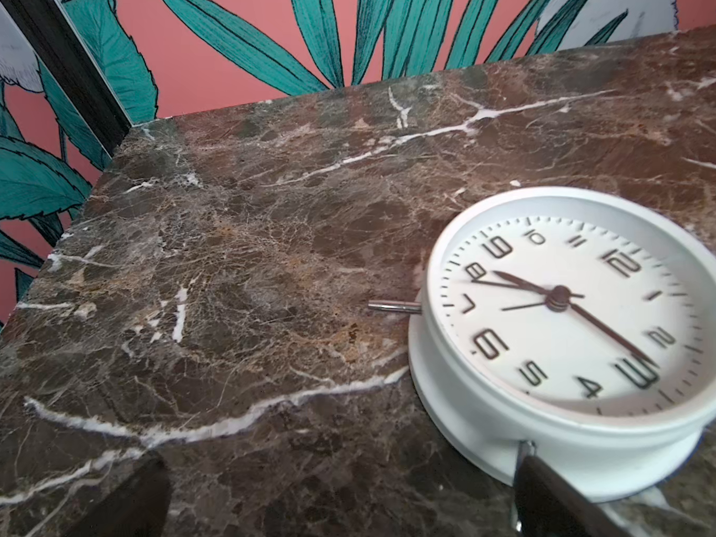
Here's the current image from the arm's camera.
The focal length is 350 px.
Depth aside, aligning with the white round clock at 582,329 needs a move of 0.090 m right and 0.013 m up.
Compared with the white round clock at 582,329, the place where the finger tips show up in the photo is lower.
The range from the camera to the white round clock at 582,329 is 0.128 m.
